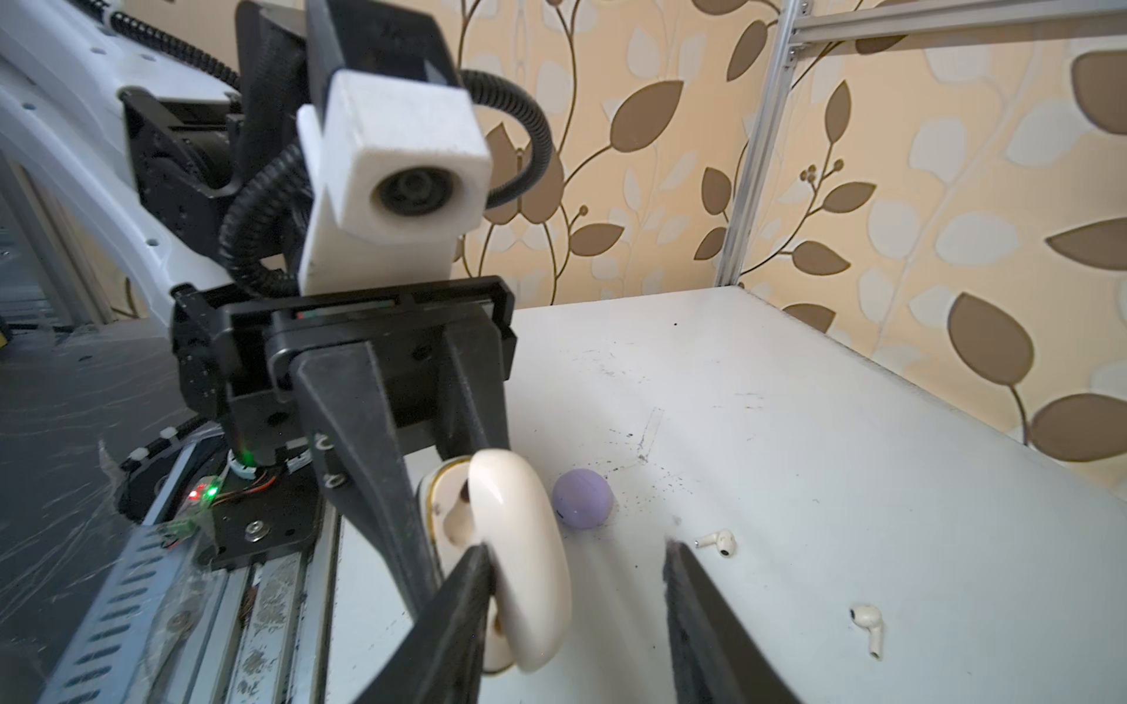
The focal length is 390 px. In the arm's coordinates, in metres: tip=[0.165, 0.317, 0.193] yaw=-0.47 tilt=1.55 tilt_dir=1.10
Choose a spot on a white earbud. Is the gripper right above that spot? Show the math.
White earbud: at (866, 614)
Where the gripper would land: (569, 591)
Gap right in the picture ~ 0.221 m
Gap up in the picture ~ 0.097 m, after correcting for the viewing angle (in raw pixels, the point is below the landing spot)
Picture right, in the arm's axes = (cos(yaw), sin(yaw)) = (cos(-0.47), sin(-0.47)) = (0.892, -0.453)
Picture up, in the arm's axes = (-sin(yaw), cos(yaw)) = (0.453, 0.892)
Move = gap right * picture right + gap up * picture up = 0.221 * (0.892, -0.453) + 0.097 * (0.453, 0.892) = (0.241, -0.014) m
New position = tip + move = (0.165, 0.317) + (0.241, -0.014) = (0.406, 0.303) m
Distance to move = sqrt(0.241**2 + (-0.014)**2) = 0.241 m
Lined up (within 0.02 m)? 0.241 >= 0.02, so no
